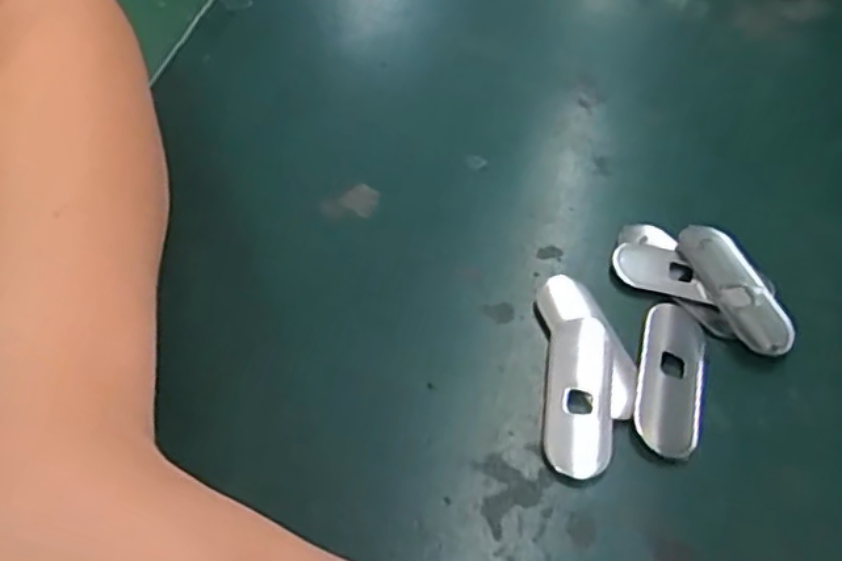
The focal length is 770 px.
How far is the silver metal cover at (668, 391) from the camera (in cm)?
23.4
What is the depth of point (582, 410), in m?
0.229
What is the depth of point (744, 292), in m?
0.251
